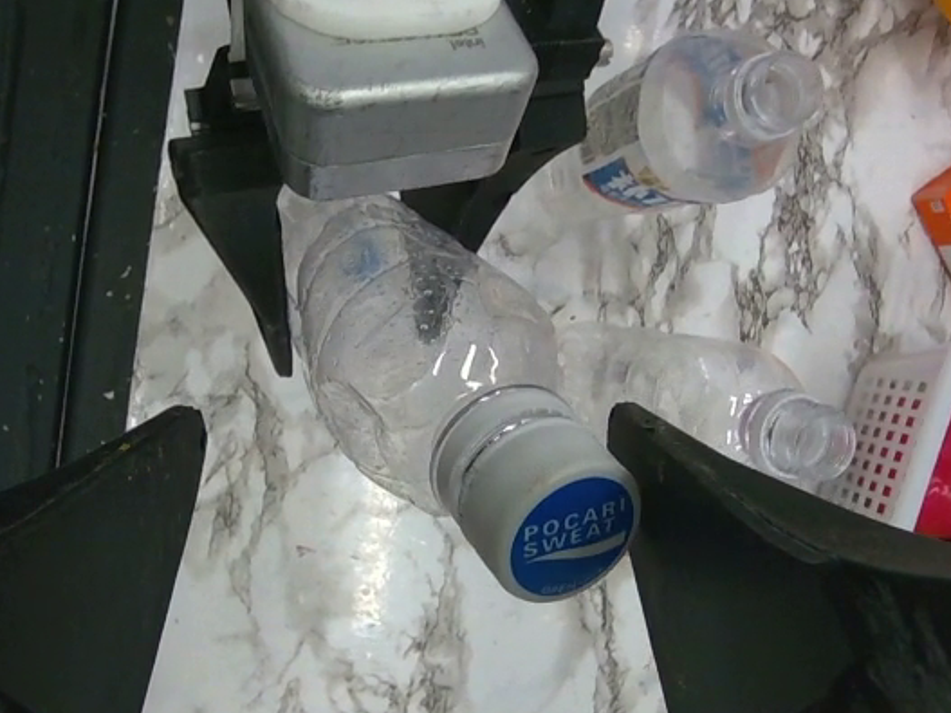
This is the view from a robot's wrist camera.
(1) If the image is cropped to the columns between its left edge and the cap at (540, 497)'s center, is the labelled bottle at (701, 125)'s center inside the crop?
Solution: No.
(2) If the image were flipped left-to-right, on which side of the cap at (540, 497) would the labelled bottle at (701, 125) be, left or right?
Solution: Left.
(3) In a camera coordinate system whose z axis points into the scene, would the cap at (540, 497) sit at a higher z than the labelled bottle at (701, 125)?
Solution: No.
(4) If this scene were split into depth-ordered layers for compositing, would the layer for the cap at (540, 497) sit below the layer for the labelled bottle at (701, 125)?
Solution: No.
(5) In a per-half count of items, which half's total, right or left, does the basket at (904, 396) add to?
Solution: Right.
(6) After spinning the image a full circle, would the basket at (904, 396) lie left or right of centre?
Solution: Right.
